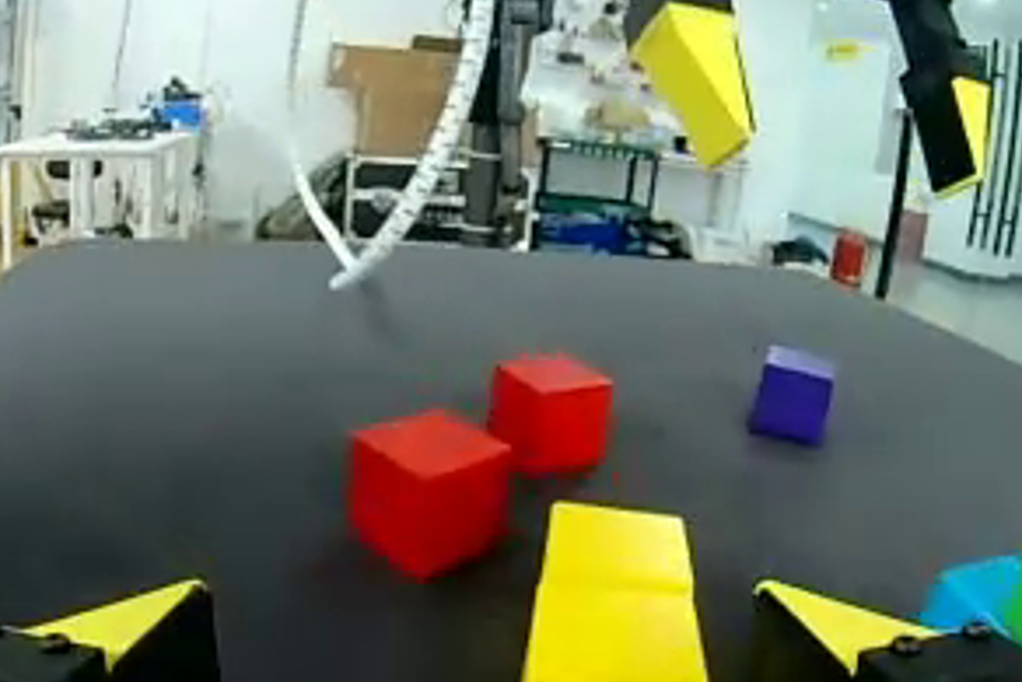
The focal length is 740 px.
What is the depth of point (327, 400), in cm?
27.8
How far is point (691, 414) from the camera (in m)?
0.302
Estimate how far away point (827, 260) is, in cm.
457.0
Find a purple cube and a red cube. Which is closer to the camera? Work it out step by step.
Purple cube: pixel (792, 379), depth: about 28.2 cm
Red cube: pixel (428, 484), depth: about 17.3 cm
Comparison: 17.3 < 28.2
Closer: red cube
